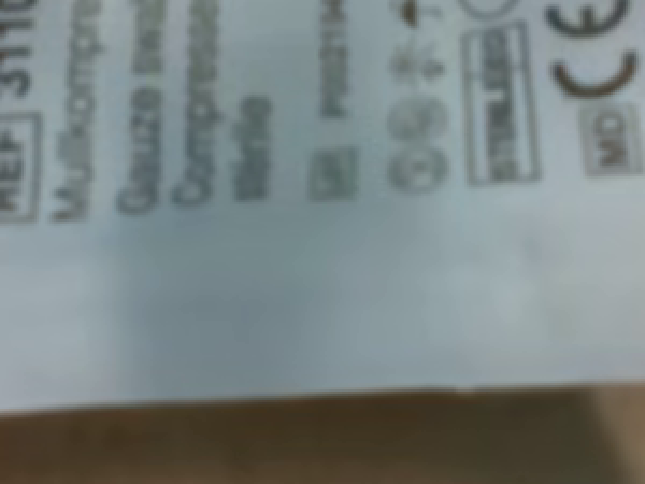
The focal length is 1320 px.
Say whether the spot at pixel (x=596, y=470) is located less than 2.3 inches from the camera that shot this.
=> No.
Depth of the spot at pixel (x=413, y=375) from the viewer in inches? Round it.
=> 3 inches.
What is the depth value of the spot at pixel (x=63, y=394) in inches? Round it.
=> 3 inches.
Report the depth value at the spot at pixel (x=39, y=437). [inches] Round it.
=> 4 inches.
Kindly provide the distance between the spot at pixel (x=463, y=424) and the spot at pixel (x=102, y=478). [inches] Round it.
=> 1 inch.
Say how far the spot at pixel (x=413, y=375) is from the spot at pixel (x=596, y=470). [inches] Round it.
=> 1 inch.
